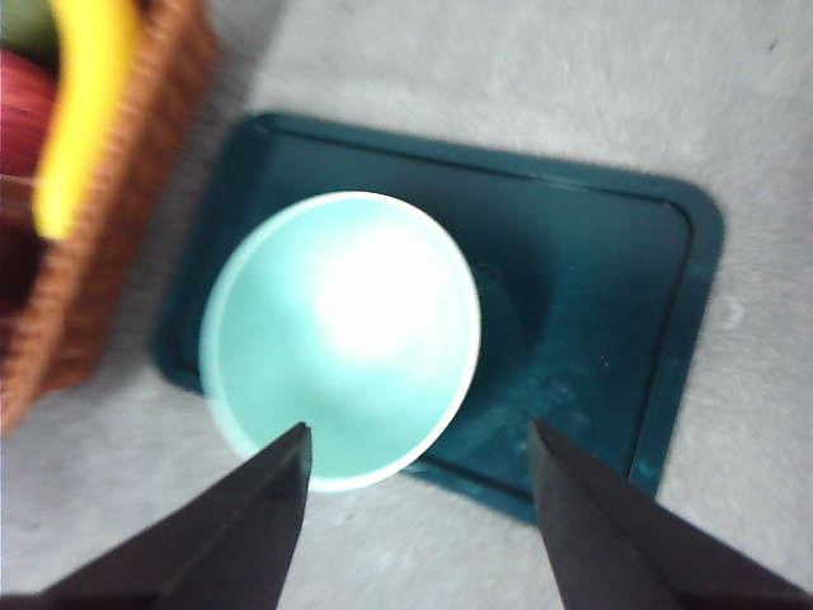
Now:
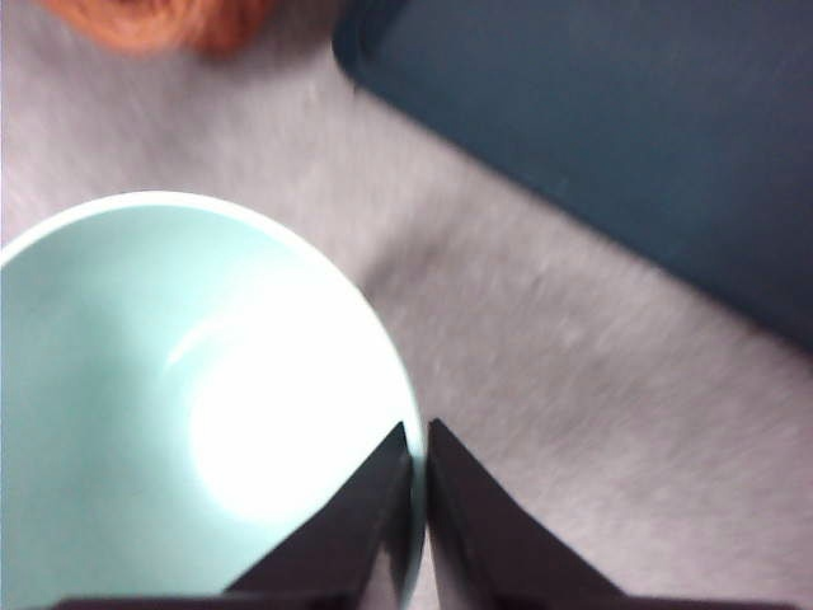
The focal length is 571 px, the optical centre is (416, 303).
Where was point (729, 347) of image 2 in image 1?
[500, 535]
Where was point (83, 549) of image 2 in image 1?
out of view
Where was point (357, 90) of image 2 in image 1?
[182, 387]
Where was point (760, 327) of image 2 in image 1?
[517, 512]
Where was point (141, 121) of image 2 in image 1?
[33, 453]
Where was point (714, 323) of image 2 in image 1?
[484, 517]
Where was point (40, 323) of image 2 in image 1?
out of view
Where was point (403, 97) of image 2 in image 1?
hidden
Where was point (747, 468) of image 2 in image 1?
out of view
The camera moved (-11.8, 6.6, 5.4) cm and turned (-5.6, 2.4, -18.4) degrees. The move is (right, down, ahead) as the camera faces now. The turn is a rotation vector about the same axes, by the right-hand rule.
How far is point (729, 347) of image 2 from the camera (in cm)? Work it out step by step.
In image 1: (500, 535)
Lens distortion: small
Corrected for the turn = (500, 535) rotated by (5.6, -2.4, 18.4) degrees = (408, 483)
Parallax in x = 408 - 729 = -321 px
Pixels from centre = 408 - 416 = -8 px
Depth = (focal length · move right - pixels from centre · move ahead) / parallax = (571 · (-11.8) - (-8) · 5.4) / (-321) = (-6737.8 - (-43.2)) / (-321) = -6694.6 / (-321) = 20.9 cm
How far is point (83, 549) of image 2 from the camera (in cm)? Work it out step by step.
In image 1: out of view, so can't triangulate
Depth by eye ≈ 14.9 cm
